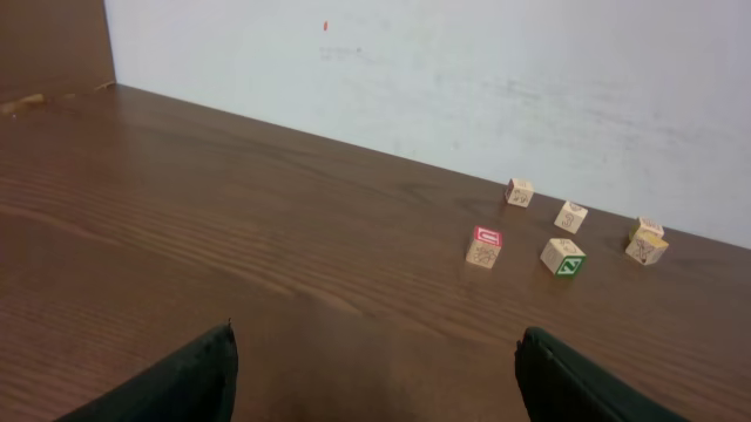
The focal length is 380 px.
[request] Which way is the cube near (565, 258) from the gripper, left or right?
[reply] Right
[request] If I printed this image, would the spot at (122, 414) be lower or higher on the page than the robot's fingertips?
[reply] Lower
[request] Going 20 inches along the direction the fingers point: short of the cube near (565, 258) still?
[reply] No
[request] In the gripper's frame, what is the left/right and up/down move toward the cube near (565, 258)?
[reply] Right: 8.0 inches / down: 6.2 inches
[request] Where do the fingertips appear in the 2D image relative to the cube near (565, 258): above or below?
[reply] Below
